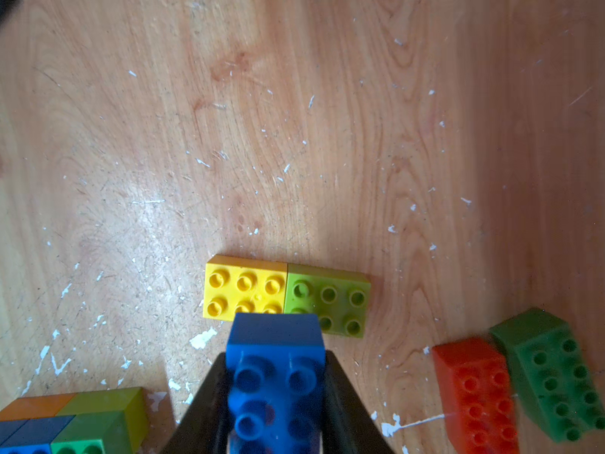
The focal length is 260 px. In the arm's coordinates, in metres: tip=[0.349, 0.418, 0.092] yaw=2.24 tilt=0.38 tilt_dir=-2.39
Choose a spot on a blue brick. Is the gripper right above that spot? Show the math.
Blue brick: at (274, 392)
Where the gripper would land: (278, 368)
Gap right in the picture ≈ 0.000 m
Gap up in the picture ≈ 0.006 m (as if seen from straight overhead; perspective puts the point's pixel below the landing spot)
Picture right, in the arm's axes = (cos(yaw), sin(yaw)) = (cos(2.24), sin(2.24)) = (-0.620, 0.784)
Picture up, in the arm's axes = (-sin(yaw), cos(yaw)) = (-0.784, -0.620)
Move = gap right × picture right + gap up × picture up = 0.000 × (-0.620, 0.784) + 0.006 × (-0.784, -0.620) = (-0.005, -0.004) m
New position = tip + move = (0.349, 0.418) + (-0.005, -0.004) = (0.344, 0.414) m
Length of the move = √((-0.005)² + (-0.004)²) = 0.006 m
Lined up (within 0.02 m)? 0.006 < 0.02, so yes
